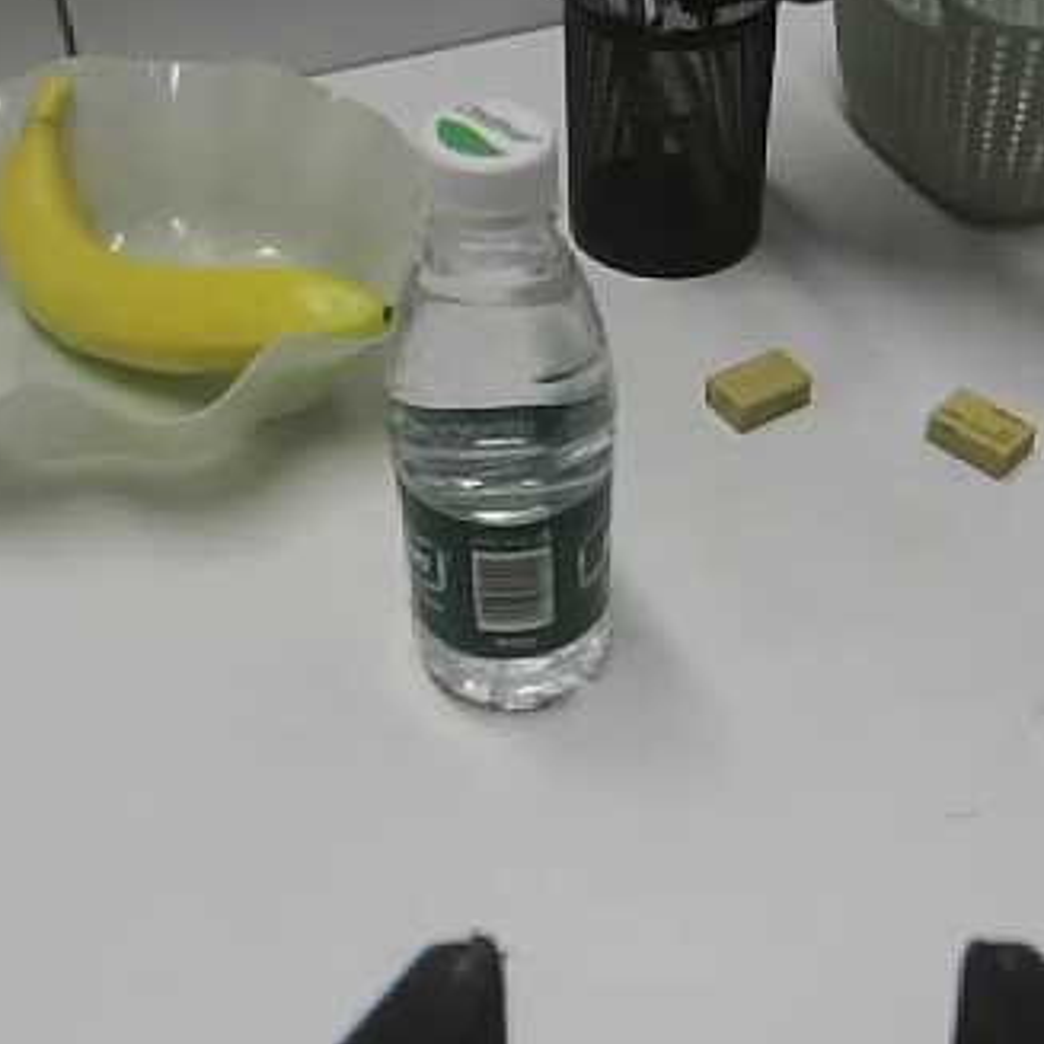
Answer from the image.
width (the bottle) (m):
0.054
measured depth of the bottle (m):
0.361
